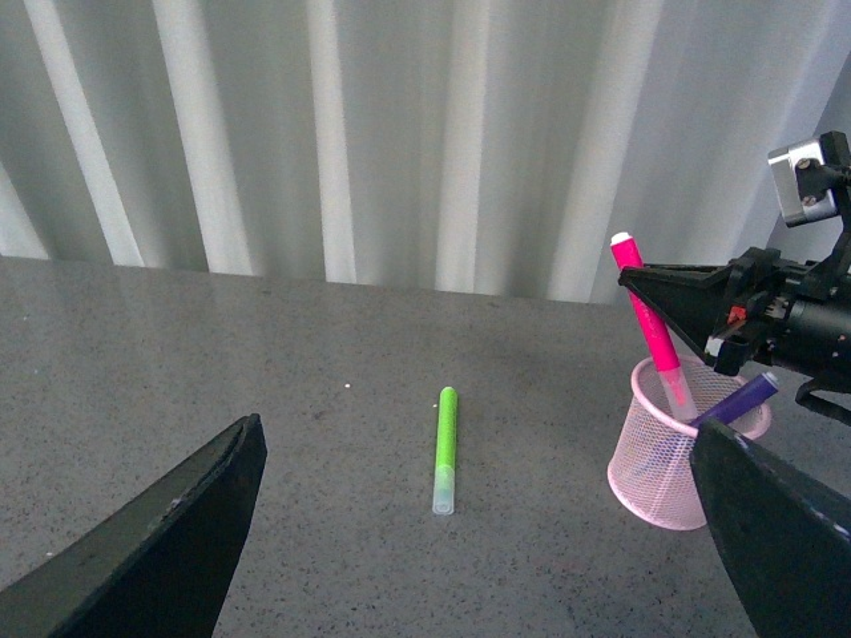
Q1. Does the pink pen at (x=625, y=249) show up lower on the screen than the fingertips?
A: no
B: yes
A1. A: no

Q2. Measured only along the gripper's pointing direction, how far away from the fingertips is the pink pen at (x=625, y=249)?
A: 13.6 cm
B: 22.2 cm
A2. B: 22.2 cm

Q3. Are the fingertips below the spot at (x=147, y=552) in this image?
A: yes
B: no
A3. B: no

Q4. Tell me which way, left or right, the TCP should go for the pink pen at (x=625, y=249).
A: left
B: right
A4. B: right

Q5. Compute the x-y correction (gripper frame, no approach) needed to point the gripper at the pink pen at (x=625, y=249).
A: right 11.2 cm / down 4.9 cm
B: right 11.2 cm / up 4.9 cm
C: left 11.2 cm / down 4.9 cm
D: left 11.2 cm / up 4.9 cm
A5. A: right 11.2 cm / down 4.9 cm

